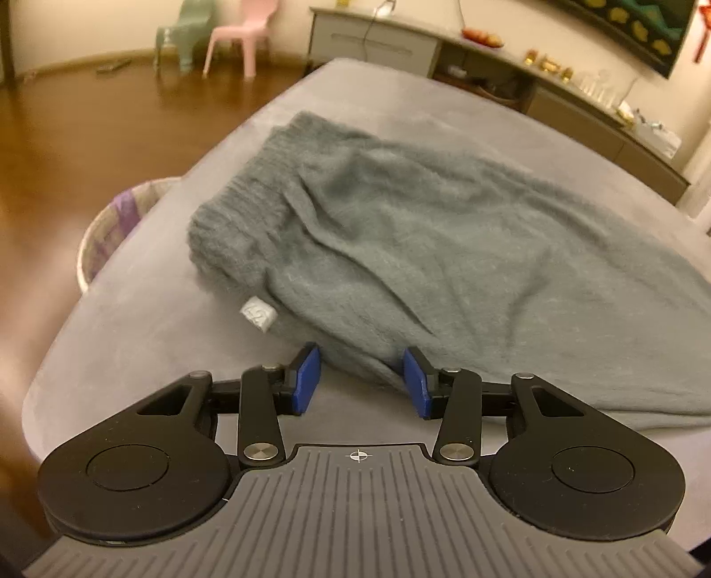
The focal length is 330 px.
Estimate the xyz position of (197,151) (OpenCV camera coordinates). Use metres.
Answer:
(-0.651, -0.512, 1.140)

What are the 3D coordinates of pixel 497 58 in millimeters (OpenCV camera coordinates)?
(674, -1084, 1252)

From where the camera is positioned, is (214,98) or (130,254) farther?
(214,98)

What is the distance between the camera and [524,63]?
130.4 cm

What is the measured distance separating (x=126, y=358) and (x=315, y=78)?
43.5cm

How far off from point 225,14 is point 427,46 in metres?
1.485

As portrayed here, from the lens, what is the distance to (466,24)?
1372 mm

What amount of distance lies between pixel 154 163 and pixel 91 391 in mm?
1250

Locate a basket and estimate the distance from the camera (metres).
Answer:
[111,226], 0.442 metres

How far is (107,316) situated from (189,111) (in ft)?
5.291

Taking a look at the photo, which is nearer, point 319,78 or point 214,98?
point 319,78

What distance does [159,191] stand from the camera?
1.603 ft

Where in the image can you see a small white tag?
(259, 315)

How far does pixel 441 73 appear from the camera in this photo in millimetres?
1442

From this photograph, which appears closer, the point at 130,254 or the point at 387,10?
the point at 130,254

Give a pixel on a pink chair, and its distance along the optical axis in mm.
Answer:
[240,35], 1472 mm

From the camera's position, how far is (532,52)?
1332 mm

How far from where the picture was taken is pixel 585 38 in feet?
3.725

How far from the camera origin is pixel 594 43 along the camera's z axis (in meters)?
1.129

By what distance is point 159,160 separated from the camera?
3.533ft
